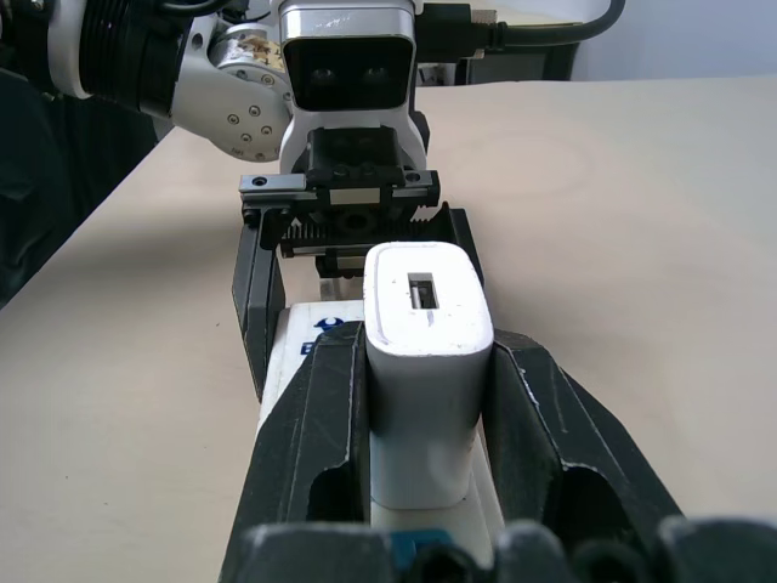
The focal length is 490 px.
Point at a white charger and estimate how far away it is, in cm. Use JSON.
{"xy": [427, 364], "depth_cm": 8.0}
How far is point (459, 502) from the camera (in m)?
0.103
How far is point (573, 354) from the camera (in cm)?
20.1
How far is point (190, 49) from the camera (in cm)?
22.3
